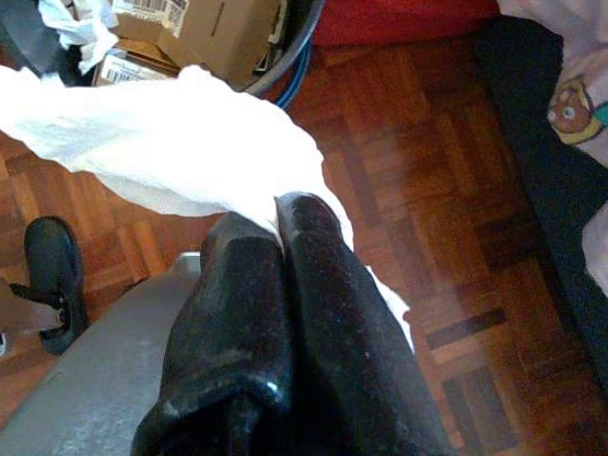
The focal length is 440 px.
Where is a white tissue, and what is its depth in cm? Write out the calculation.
Position in the image: (86, 32)
Opposite edges: (59, 35), (106, 0)
Size in pixels = √((106 - 59)² + (35 - 0)²) = 59 px
Actual size ≈ 6.4 cm
Distance = focal length × actual size / size in pixels = 440 × 6.4 / 59 = 47.7 cm
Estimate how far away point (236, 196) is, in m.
0.080
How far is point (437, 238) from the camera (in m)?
0.668
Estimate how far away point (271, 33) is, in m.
0.443
